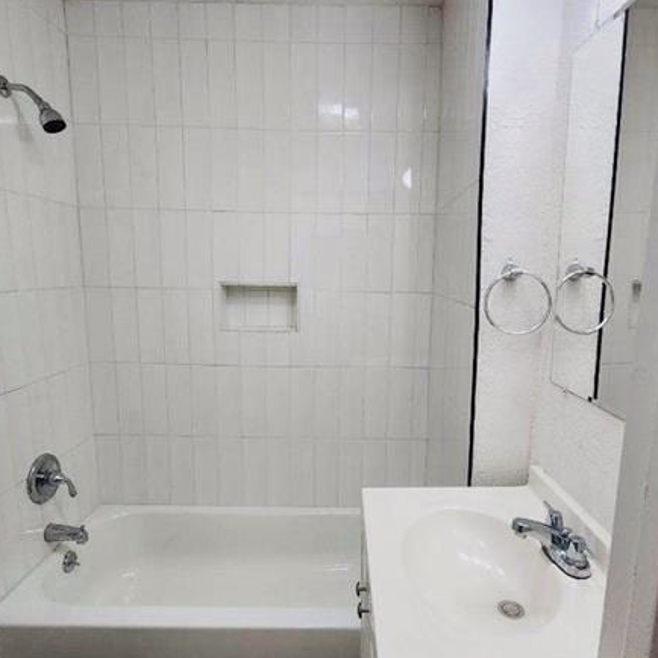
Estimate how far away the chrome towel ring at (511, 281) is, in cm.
129.5
